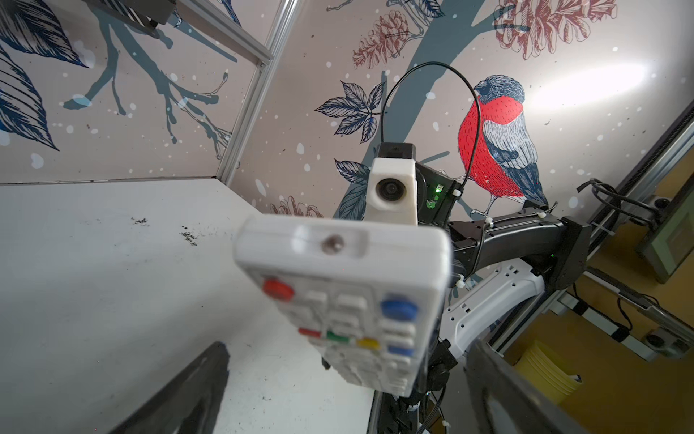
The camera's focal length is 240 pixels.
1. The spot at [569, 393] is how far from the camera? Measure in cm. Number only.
60
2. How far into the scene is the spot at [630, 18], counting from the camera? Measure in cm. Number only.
52
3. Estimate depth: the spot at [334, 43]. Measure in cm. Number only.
72
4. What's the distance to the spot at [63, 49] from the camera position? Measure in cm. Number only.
42
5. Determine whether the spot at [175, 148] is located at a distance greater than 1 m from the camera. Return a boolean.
false
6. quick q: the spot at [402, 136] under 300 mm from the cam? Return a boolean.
false
